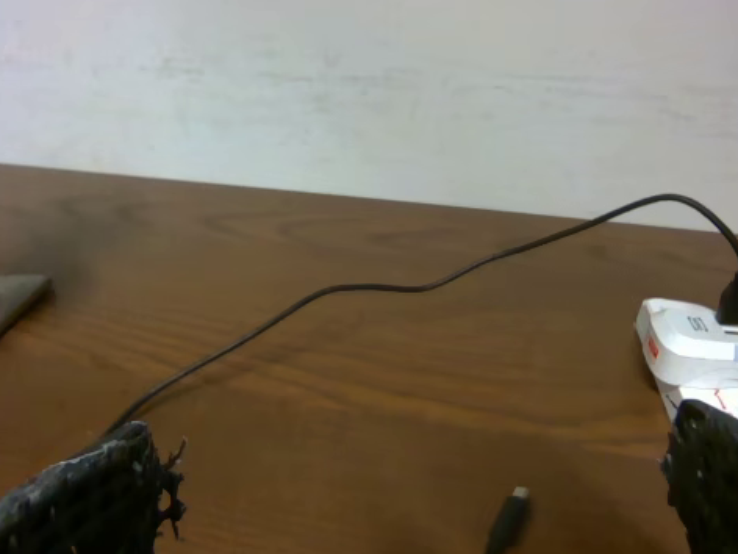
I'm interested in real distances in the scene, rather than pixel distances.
The distance separating point x=687, y=335 and point x=68, y=349 is roughly 432 millimetres.
Point x=249, y=182 sits 667 millimetres from the camera.
The depth of point x=68, y=349 is 392 millimetres.
The range from the camera to point x=58, y=357 is 383 millimetres.
Between point x=687, y=335 and point x=121, y=341, the more distant from the lens is point x=121, y=341.
